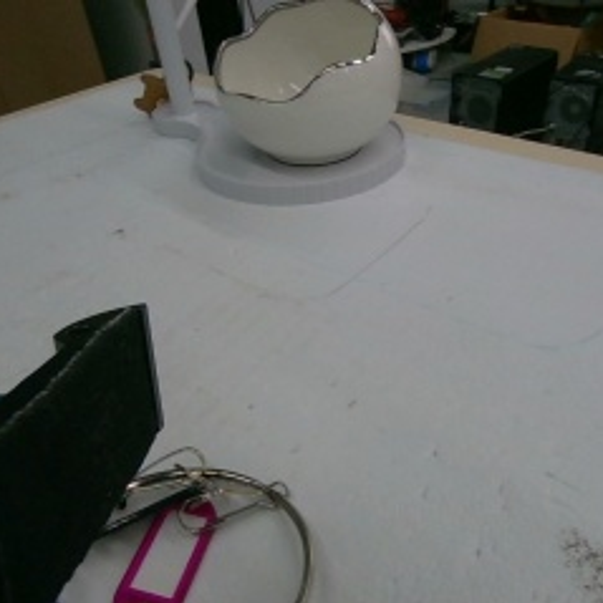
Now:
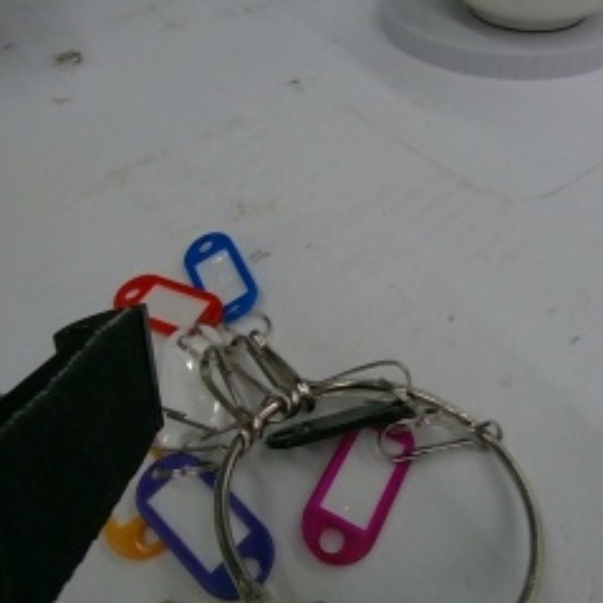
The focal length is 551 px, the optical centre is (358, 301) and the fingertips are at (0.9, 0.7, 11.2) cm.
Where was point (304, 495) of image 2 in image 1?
[115, 582]
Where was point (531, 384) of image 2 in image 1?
[316, 446]
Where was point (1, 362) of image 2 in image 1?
out of view
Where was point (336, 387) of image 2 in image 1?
[143, 483]
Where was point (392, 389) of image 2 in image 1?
[188, 474]
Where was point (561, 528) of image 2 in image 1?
[337, 556]
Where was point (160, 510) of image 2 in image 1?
out of view
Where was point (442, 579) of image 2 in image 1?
out of view
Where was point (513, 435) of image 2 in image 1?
[300, 491]
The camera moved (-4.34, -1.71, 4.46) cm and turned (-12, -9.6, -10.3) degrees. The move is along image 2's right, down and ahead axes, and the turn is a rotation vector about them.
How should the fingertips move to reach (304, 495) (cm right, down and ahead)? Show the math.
Same point in image 1: (115, 582)
Lens distortion: small
With the camera's turn undone = (115, 582) rotated by (12, 9.6, 10.3) degrees = (201, 404)
Parallax in x = 201 − 304 = -103 px
Pixels from centre = 201 − 358 = -157 px
Depth = (focal length × move right − pixels from centre × move ahead) ÷ parallax = (551 × (-4.34) − (-157) × 4.46) ÷ (-103) = (-2391.34 − (-700.22)) ÷ (-103) = -1691.12 ÷ (-103) = 16.4 cm
Right of the camera = (x − centre x) × depth ÷ focal length = (304 − 358) × 16.4 ÷ 551 = -1.6 cm
Down from the camera = (y − centre y) × depth ÷ focal length = (495 − 301) × 16.4 ÷ 551 = 5.8 cm
Offset = (right, down, depth) − fingertips = (-1.6, 5.8, 16.4) − (0.9, 0.7, 11.2) = (-2.5, 5.1, 5.2) cm
Between the fingers? no
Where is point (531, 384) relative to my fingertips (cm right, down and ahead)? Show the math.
Same point in image 1: (316, 446)
Lens distortion: small
With the camera's turn undone = (316, 446) rotated by (12, 9.6, 10.3) degrees = (394, 326)
Parallax in x = 394 − 531 = -137 px
Pixels from centre = 394 − 358 = 36 px
Depth = (focal length × move right − pixels from centre × move ahead) ÷ parallax = (551 × (-4.34) − 36 × 4.46) ÷ (-137) = (-2391.34 − 160.56) ÷ (-137) = -2551.9 ÷ (-137) = 18.6 cm
Right of the camera = (x − centre x) × depth ÷ focal length = (531 − 358) × 18.6 ÷ 551 = 5.8 cm
Down from the camera = (y − centre y) × depth ÷ focal length = (384 − 301) × 18.6 ÷ 551 = 2.8 cm
Offset = (right, down, depth) − fingertips = (5.8, 2.8, 18.6) − (0.9, 0.7, 11.2) = (4.9, 2.1, 7.4) cm
Between the fingers? no
